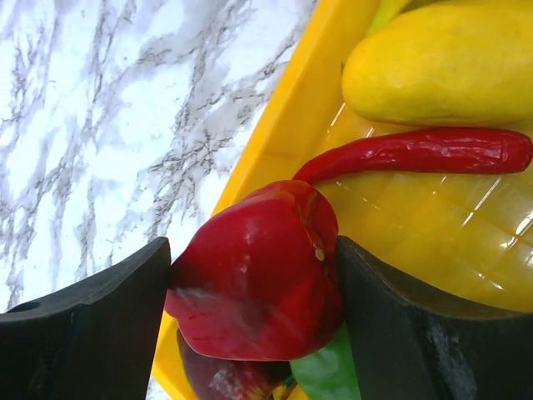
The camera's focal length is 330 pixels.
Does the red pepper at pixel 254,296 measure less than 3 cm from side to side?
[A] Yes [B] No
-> B
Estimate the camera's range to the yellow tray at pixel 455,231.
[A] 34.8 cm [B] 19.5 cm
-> B
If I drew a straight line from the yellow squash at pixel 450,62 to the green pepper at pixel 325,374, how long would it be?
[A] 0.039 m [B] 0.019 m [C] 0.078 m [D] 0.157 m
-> D
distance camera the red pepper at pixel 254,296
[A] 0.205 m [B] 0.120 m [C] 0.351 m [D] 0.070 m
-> B
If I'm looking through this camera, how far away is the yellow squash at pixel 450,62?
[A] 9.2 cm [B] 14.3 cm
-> B
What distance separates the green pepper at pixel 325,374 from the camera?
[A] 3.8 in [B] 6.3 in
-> B
